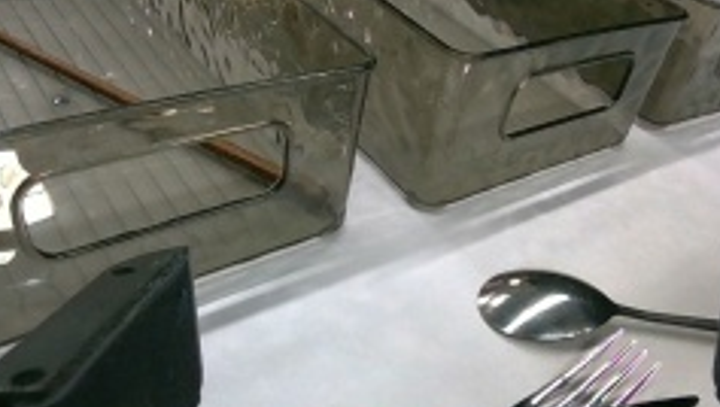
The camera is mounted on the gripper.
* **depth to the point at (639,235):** 29.8 cm
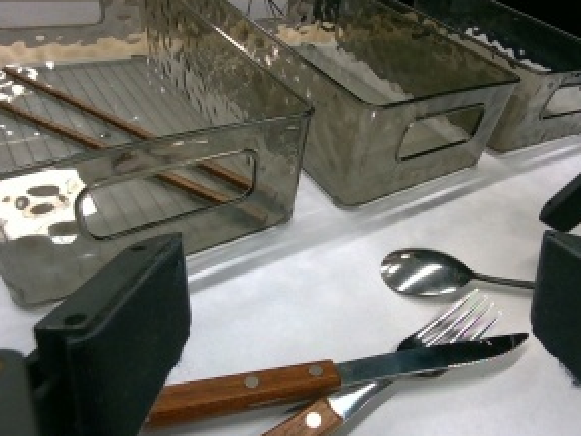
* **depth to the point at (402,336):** 21.7 cm
